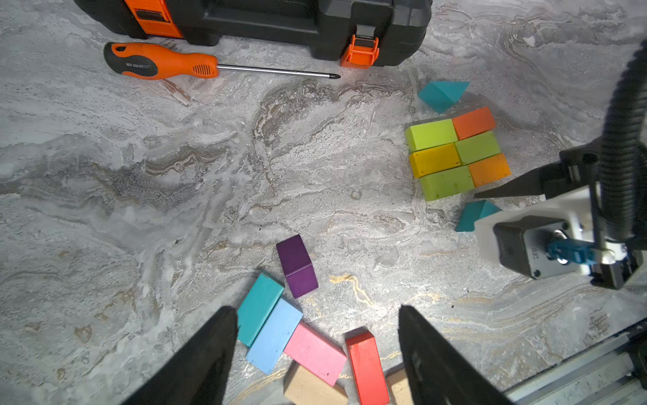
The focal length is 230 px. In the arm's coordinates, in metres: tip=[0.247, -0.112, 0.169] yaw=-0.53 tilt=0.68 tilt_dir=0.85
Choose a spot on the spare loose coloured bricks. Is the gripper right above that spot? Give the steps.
Spare loose coloured bricks: pixel (273, 336)
Going straight down, the gripper lands at: (299, 274)
Gap right in the image ≈ -0.024 m
Gap up in the image ≈ -0.057 m
Image right, in the arm's axes = (cos(yaw), sin(yaw)) = (cos(-0.53), sin(-0.53)) = (0.863, -0.506)
Image up, in the arm's axes = (-sin(yaw), cos(yaw)) = (0.506, 0.863)
Move = gap right · image right + gap up · image up = -0.024 · (0.863, -0.506) + (-0.057) · (0.506, 0.863) = (-0.050, -0.037) m
Goal = tip + move = (0.247, -0.112) + (-0.050, -0.037) = (0.197, -0.149) m
Length of the move = √((-0.050)² + (-0.037)²) = 0.062 m
Lined up (within 0.02 m)? 0.062 ≥ 0.02, so no
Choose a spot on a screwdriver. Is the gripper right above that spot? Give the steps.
Screwdriver: pixel (210, 68)
Going straight down, the gripper lands at: (299, 274)
Gap right in the image ≈ -0.101 m
Gap up in the image ≈ 0.210 m
Image right, in the arm's axes = (cos(yaw), sin(yaw)) = (cos(-0.53), sin(-0.53)) = (0.863, -0.506)
Image up, in the arm's axes = (-sin(yaw), cos(yaw)) = (0.506, 0.863)
Move = gap right · image right + gap up · image up = -0.101 · (0.863, -0.506) + 0.210 · (0.506, 0.863) = (0.019, 0.232) m
Goal = tip + move = (0.247, -0.112) + (0.019, 0.232) = (0.266, 0.120) m
Length of the move = √(0.019² + 0.232²) = 0.233 m
Lined up (within 0.02 m)? 0.233 ≥ 0.02, so no
